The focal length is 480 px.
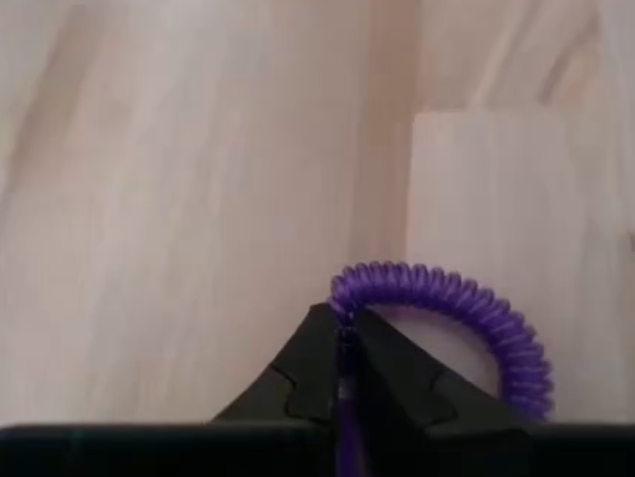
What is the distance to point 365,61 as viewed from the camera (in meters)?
0.135

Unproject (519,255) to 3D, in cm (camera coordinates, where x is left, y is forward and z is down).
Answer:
(-4.4, 10.4, 0.4)

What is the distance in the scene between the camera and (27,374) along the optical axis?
0.409ft

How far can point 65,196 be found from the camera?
145mm

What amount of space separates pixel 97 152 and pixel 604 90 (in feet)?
0.463

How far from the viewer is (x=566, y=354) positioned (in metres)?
0.095

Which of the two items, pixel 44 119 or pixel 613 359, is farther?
pixel 44 119

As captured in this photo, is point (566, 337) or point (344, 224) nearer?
point (566, 337)

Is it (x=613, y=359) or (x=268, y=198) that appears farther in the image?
(x=268, y=198)

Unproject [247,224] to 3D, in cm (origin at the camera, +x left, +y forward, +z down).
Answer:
(1.8, 12.5, -0.4)

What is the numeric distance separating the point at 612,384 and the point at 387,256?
0.051m

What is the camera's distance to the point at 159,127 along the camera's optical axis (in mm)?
145

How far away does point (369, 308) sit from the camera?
0.345ft

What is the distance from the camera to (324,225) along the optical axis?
4.68 inches

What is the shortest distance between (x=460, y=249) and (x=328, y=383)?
0.172 feet

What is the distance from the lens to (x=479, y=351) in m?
0.098

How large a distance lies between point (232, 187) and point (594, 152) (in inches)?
3.47

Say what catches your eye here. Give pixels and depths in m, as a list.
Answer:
- purple coil (472, 318): 0.096 m
